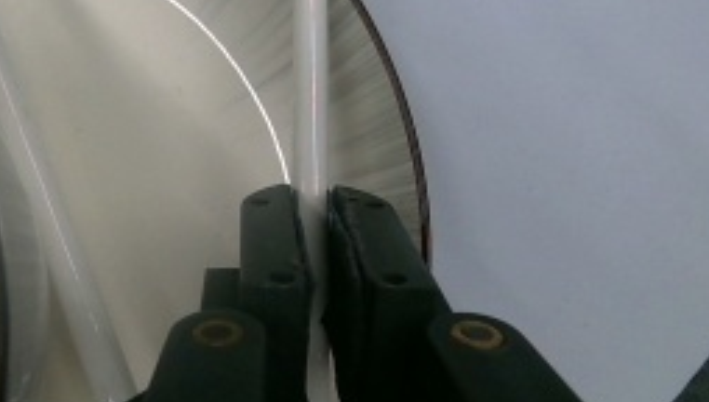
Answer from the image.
From the viewpoint of this photo, the plate at pixel (227, 90) is 5.1 inches away.
From the viewpoint of this photo, pixel (177, 263) is 5.0 inches away.
From the viewpoint of this photo, pixel (601, 127) is 6.5 inches away.
From the viewpoint of this photo, pixel (498, 152) is 6.2 inches away.
From the viewpoint of this photo, pixel (411, 316) is 3.0 inches away.
